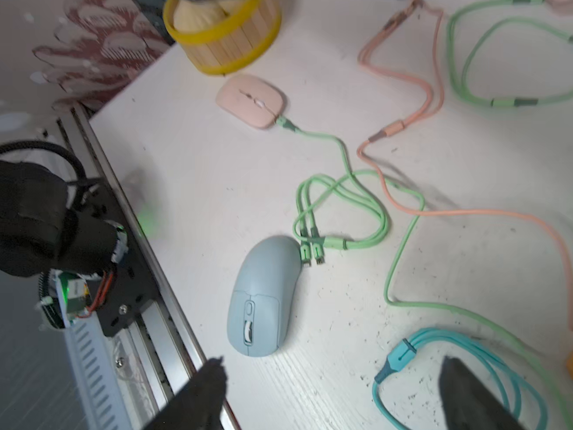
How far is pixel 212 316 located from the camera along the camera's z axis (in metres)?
0.336

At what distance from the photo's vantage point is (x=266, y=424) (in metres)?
0.278

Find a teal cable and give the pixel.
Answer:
[401, 352]

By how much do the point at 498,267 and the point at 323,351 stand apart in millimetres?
174

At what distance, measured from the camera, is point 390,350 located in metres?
0.254

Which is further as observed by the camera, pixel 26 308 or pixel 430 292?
pixel 26 308

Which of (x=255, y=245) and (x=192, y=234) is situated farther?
(x=192, y=234)

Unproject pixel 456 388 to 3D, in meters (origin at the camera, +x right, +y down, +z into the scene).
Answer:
(0.049, 0.046, 0.079)

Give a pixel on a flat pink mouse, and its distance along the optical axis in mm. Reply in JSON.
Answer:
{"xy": [252, 101], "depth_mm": 396}

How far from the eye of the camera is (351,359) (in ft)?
0.869

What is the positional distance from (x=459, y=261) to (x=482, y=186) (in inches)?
2.95

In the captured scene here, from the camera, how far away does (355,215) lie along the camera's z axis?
12.11 inches

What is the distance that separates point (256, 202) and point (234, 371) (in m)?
0.169

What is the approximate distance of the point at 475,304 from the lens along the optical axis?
23.7 cm

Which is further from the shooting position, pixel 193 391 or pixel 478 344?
pixel 478 344

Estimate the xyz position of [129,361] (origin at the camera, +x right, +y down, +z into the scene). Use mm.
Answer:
(-164, 146, 353)

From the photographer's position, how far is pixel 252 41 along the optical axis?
0.434m

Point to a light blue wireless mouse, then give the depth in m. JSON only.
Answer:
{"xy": [263, 298], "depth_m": 0.282}

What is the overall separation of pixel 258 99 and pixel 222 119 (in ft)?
0.230

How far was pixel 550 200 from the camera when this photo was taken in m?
0.236
